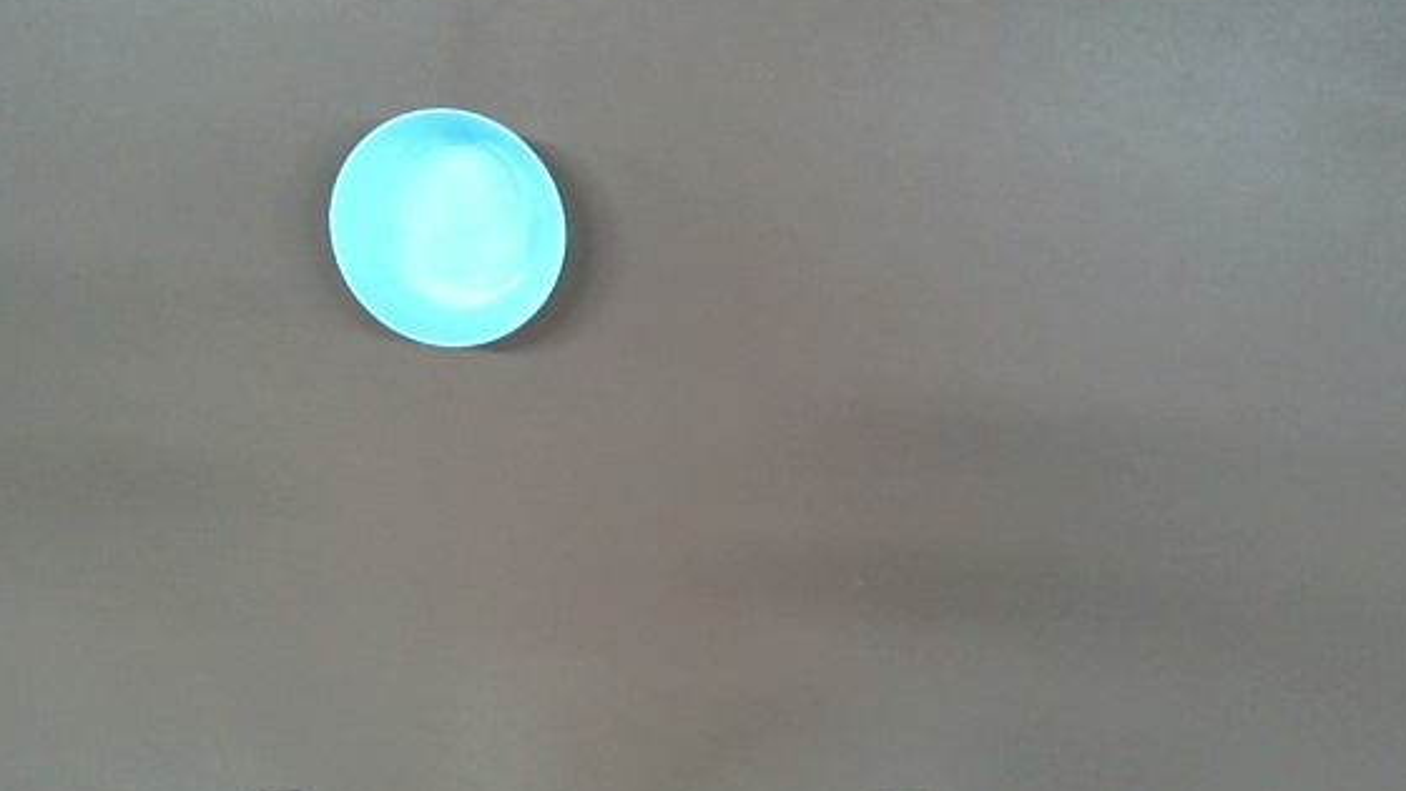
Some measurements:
Width-wise, the blue bowl at (450, 227) comes in at 0.122 metres.
